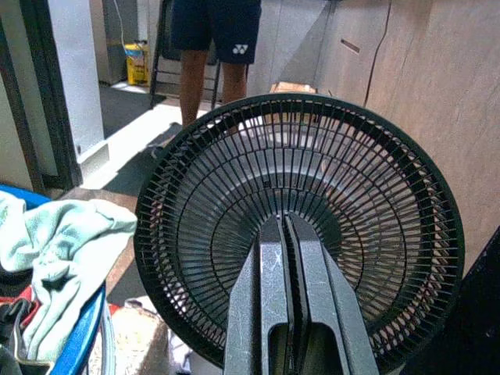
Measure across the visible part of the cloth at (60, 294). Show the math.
Physical size ≈ 12.0 cm
Edge pixels: (55, 359), (68, 200)
Size in pixels = sqrt((68 - 55)^2 + (359 - 200)^2) = 160 px
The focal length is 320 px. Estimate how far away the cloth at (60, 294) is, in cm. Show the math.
Depth = focal length * physical size / size in pixels = 320 * 12.0 / 160 = 24.0 cm
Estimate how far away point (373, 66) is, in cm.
90.9
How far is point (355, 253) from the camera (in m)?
0.339
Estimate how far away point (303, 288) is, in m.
0.077
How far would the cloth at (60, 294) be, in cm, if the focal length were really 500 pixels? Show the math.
Depth = focal length * physical size / size in pixels = 500 * 12.0 / 160 = 37.5 cm
